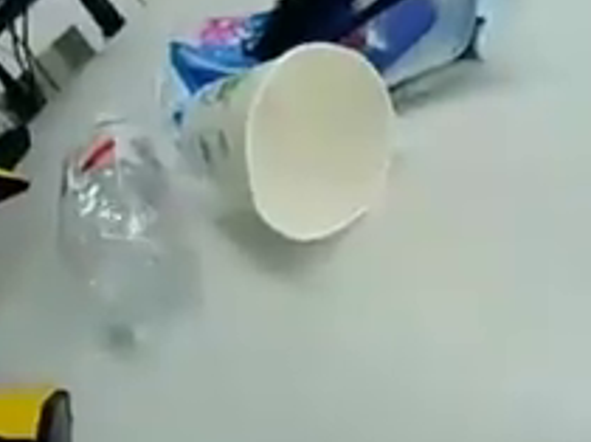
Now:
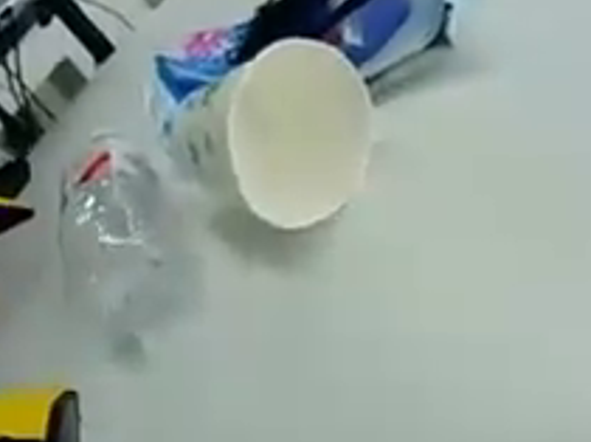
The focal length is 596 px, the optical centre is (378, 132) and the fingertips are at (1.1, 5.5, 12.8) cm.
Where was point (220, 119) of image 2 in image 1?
[237, 122]
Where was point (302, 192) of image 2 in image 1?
[317, 203]
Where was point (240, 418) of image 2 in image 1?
[240, 428]
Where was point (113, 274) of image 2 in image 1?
[112, 266]
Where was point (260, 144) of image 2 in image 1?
[277, 152]
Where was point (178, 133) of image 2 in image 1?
[190, 127]
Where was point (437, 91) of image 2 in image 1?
[463, 102]
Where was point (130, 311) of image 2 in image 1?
[128, 304]
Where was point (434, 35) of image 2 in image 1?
[463, 48]
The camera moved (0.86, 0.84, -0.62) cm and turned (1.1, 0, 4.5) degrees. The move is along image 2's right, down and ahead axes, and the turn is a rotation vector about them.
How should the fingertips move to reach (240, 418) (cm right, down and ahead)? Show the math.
In image 1: (240, 428)
Lens distortion: too large to triangulate
Depth ≈ 18.5 cm
Right of the camera ≈ -4.8 cm
Down from the camera ≈ 9.9 cm
From the fingertips = (right, down, depth) − fingertips = (-4.8, 9.9, 18.5) − (1.1, 5.5, 12.8) = (-5.9, 4.4, 5.7) cm
Between the fingers? no
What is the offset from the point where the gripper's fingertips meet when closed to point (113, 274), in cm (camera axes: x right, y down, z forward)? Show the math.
In image 1: (112, 266)
Lens distortion: large, but it mostly cancels out here
Corrected for the turn = (112, 266) rotated by (-1.1, 0, -4.5) degrees = (123, 299)
Disparity in y = 299 − 274 = 25 px
Pixels from centre = 299 − 132 = 167 px
Depth = (focal length × move down − pixels from centre × move ahead) / disparity = (596 × 0.84 − 167 × (-0.62)) / 25 = (500.64 − (-103.54)) / 25 = 604.18 / 25 = 24.2 cm
Right of the camera ≈ -11.8 cm
Down from the camera ≈ 6.3 cm
From the fingertips = (right, down, depth) − fingertips = (-11.8, 6.3, 24.2) − (1.1, 5.5, 12.8) = (-12.9, 0.8, 11.4) cm
Between the fingers? no
